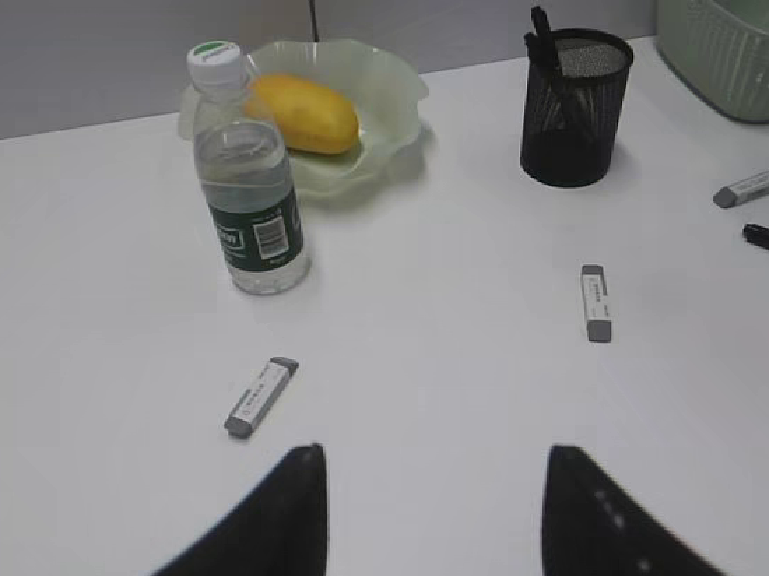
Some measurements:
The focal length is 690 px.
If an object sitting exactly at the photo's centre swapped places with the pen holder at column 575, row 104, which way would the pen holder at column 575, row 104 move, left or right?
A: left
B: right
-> A
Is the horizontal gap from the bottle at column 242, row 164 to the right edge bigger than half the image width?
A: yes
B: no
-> A
